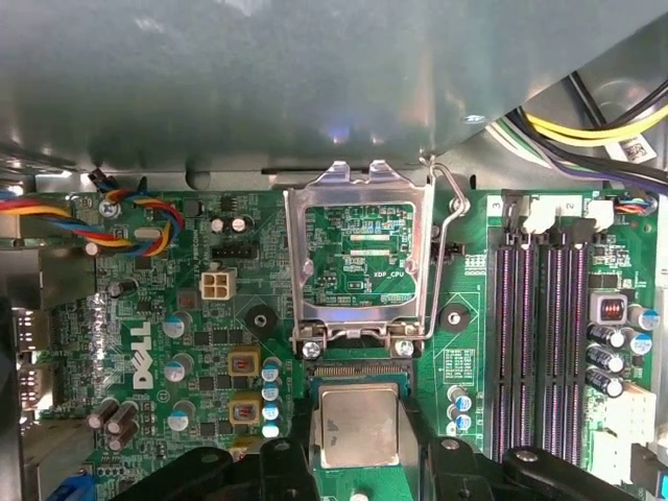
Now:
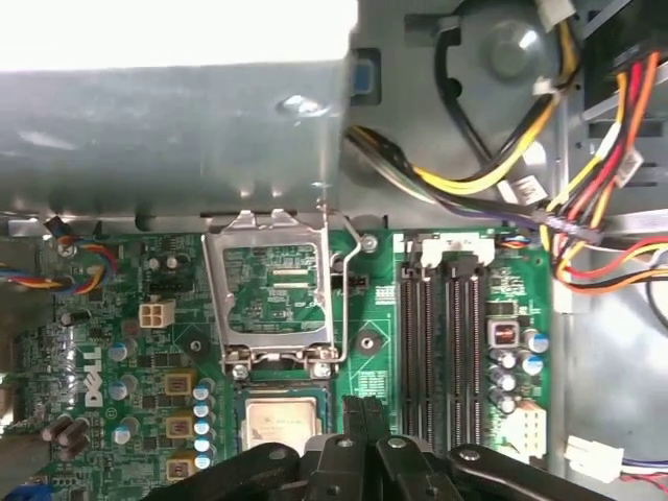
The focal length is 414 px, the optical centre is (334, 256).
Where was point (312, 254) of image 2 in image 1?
[396, 217]
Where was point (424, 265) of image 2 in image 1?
[529, 231]
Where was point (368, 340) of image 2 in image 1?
[455, 315]
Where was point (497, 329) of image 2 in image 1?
[603, 303]
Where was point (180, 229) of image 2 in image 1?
[238, 187]
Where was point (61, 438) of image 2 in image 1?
[110, 425]
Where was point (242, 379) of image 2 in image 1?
[314, 358]
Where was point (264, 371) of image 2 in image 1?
[338, 349]
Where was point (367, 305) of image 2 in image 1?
[456, 276]
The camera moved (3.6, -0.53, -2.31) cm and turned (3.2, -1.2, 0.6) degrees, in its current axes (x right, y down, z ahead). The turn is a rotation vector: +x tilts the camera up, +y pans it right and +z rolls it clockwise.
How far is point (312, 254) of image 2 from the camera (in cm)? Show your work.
In image 1: (396, 217)
Lens distortion: small
With the camera's turn undone = (396, 217) rotated by (-3.2, 1.2, -0.6) degrees = (404, 239)
Disparity in x = 404 - 312 = 92 px
Pixels from centre = 404 - 334 = 70 px
Depth = (focal length * move right - pixels from centre * move ahead) / disparity = (414 * 3.6 - 70 * (-2.31)) / 92 = (1490.4 - (-161.7)) / 92 = 1652.1 / 92 = 18.0 cm
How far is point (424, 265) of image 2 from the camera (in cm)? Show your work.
In image 1: (529, 231)
Lens distortion: small
With the camera's turn undone = (529, 231) rotated by (-3.2, 1.2, -0.6) degrees = (539, 252)
Disparity in x = 539 - 424 = 115 px
Pixels from centre = 539 - 334 = 205 px
Depth = (focal length * move right - pixels from centre * move ahead) / disparity = (414 * 3.6 - 205 * (-2.31)) / 115 = (1490.4 - (-473.55)) / 115 = 1963.95 / 115 = 17.1 cm
